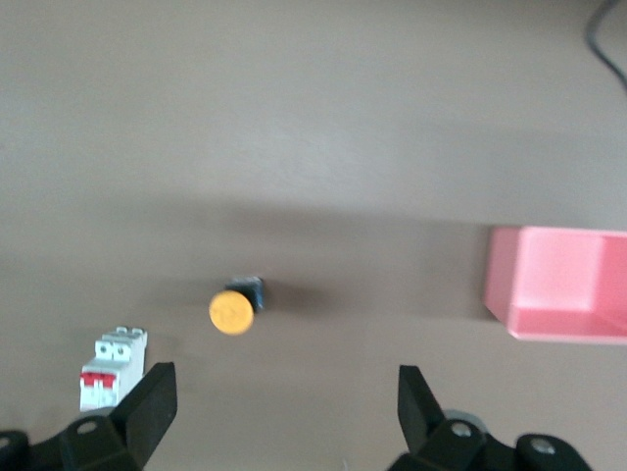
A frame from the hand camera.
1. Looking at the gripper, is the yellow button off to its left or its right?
left
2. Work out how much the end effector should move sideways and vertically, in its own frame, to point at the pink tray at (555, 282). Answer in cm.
29.0 right, 2.3 down
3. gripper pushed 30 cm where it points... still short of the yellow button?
Nope
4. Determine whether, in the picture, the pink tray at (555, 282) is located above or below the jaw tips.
Above
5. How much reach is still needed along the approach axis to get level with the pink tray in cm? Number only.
26.6
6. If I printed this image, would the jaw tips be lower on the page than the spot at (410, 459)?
Nope
